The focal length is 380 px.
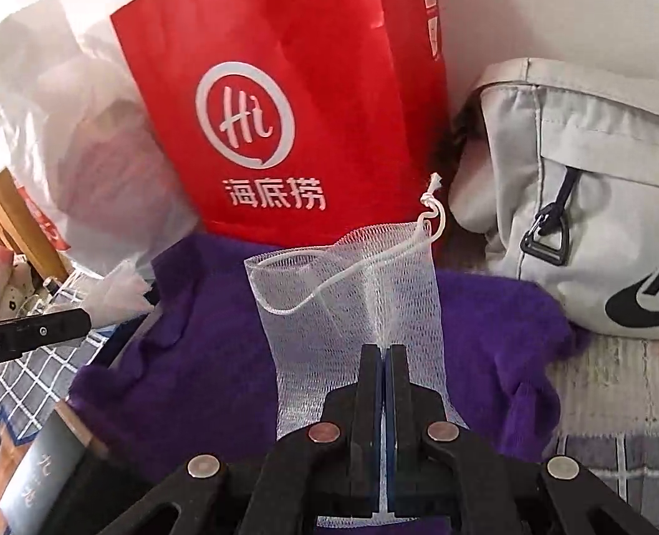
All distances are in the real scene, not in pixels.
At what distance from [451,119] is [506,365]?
0.644ft

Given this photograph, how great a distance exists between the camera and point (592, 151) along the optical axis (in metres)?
0.168

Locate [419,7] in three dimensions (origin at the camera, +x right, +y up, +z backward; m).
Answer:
(0.053, 0.169, -0.203)

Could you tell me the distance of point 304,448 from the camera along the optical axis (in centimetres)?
7.4

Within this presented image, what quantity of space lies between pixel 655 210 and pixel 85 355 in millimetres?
506

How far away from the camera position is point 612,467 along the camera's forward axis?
0.157 m

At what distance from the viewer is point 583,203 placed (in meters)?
0.187

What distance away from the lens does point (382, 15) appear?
0.171 m

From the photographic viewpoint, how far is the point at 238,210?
32.9cm

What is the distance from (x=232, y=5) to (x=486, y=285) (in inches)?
9.77

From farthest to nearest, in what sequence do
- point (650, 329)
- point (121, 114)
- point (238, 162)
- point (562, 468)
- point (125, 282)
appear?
1. point (121, 114)
2. point (238, 162)
3. point (125, 282)
4. point (650, 329)
5. point (562, 468)

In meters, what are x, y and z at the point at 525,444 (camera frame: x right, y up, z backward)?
(0.097, -0.093, -0.163)

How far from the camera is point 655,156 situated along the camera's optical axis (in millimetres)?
146

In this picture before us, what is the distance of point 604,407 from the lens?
0.618 feet

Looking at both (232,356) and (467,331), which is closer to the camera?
(467,331)

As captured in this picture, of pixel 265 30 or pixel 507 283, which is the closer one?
pixel 265 30

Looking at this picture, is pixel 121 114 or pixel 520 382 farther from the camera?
pixel 121 114

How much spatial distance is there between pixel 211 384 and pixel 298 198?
159mm

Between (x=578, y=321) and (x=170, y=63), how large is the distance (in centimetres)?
35.0

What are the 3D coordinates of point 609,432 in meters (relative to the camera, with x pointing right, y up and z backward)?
(0.168, -0.106, -0.174)

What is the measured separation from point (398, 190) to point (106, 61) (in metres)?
0.360

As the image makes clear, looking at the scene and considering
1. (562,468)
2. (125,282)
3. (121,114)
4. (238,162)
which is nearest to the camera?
(562,468)

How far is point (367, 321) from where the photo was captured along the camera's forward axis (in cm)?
14.0
